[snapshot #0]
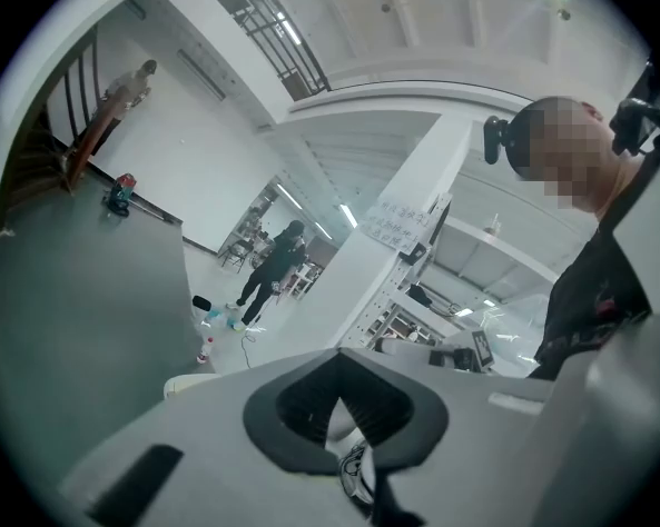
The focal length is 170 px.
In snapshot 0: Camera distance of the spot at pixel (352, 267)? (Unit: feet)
2 ft.
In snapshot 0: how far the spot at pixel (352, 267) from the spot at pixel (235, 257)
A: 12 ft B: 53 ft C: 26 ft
A
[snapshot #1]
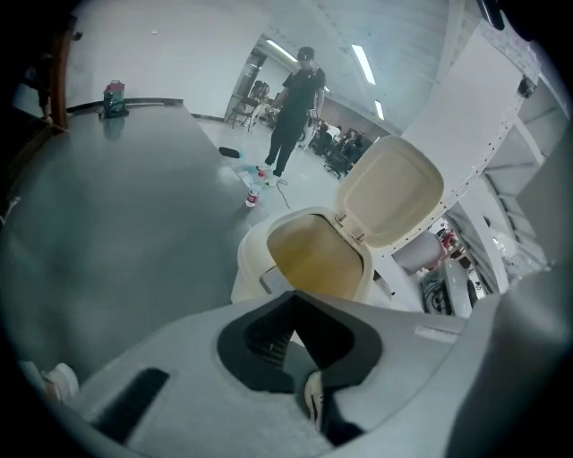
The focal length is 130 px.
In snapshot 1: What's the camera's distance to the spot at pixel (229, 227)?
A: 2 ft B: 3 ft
A
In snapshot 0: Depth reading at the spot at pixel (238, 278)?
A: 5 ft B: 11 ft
B
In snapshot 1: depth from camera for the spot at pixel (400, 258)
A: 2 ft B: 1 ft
A
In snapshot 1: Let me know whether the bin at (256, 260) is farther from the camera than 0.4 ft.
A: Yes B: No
A
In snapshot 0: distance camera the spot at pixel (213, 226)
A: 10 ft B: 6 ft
A
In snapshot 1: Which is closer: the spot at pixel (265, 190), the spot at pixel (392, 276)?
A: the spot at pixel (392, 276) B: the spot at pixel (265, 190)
A
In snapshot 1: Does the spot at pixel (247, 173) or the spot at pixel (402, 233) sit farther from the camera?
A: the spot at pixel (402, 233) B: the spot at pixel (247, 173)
B
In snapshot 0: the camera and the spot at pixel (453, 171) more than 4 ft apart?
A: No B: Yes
A
